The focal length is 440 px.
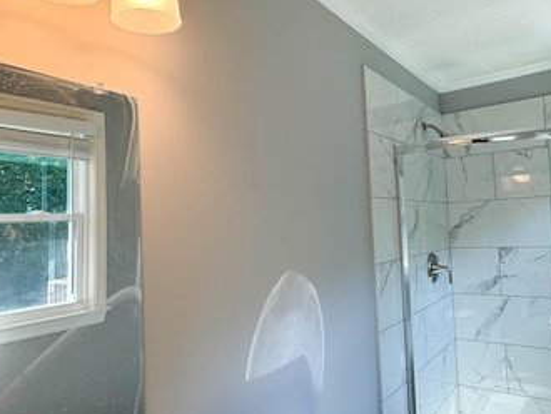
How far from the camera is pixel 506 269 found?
2.69 metres

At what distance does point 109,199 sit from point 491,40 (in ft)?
7.33

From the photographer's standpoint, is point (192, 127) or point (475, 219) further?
point (475, 219)

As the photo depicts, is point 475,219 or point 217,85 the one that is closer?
point 217,85

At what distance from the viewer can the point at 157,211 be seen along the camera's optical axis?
109cm

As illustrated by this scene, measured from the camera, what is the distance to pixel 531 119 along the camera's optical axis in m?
2.75

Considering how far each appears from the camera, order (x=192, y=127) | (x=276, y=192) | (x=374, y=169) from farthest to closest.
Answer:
(x=374, y=169), (x=276, y=192), (x=192, y=127)

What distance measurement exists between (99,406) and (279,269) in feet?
2.23

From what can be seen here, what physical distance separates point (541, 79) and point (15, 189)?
2958 mm

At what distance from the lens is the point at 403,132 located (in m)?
2.46

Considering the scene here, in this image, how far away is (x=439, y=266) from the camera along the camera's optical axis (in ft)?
8.77

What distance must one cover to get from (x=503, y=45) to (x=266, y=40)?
64.2 inches

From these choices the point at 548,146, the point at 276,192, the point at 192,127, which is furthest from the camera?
the point at 548,146

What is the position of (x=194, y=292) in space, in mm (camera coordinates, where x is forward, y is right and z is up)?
(1170, -208, -227)

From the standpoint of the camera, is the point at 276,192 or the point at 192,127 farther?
the point at 276,192

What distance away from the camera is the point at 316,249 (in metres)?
1.64

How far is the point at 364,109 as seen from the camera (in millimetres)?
2038

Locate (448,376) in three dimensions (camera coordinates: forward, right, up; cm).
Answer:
(270, 109, -106)

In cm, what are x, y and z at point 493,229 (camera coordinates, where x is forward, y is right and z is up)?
(275, 139, -15)

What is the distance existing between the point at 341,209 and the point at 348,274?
272mm

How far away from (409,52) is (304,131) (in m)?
1.23

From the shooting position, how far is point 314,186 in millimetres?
1667

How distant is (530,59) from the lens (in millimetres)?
2628
